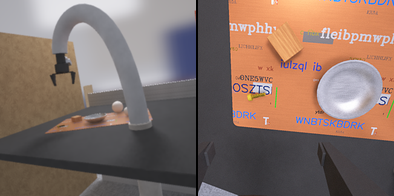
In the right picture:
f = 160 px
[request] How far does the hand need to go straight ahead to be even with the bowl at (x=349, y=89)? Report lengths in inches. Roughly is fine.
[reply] Roughly 8 inches.
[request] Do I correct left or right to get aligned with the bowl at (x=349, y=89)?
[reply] Right.
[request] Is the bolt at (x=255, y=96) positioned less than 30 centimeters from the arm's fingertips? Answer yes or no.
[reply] Yes.
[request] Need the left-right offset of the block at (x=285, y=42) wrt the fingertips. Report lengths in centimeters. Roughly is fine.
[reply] Right by 2 centimeters.
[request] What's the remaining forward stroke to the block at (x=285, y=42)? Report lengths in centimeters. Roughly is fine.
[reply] Roughly 19 centimeters.
